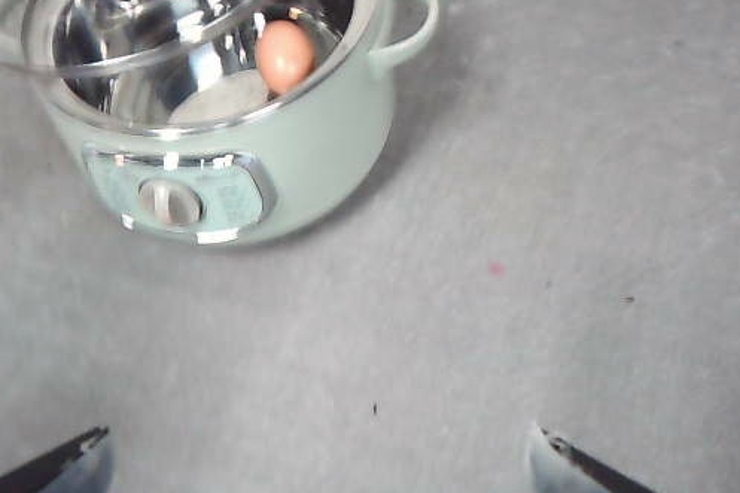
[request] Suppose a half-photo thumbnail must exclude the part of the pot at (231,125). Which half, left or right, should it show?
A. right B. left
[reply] A.
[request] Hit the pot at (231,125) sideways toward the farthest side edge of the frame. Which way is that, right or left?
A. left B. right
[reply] B.
